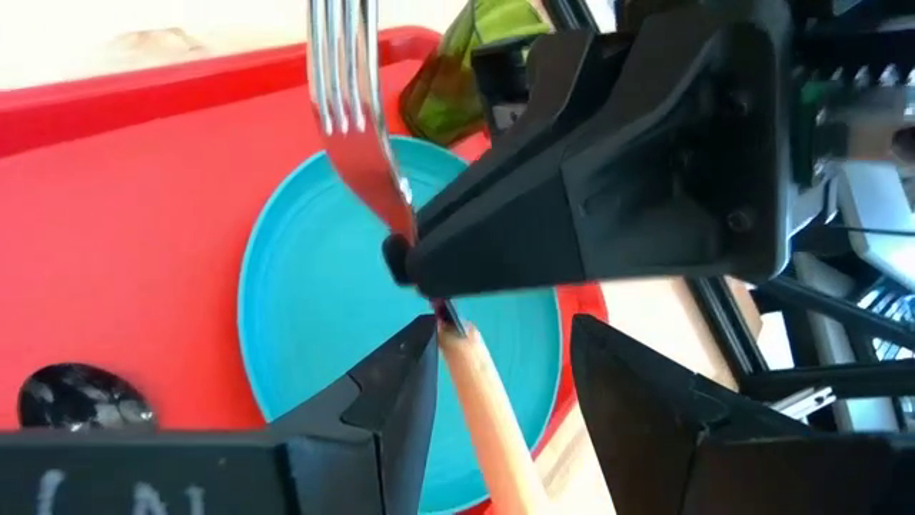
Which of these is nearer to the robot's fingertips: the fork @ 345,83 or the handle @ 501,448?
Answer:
The handle.
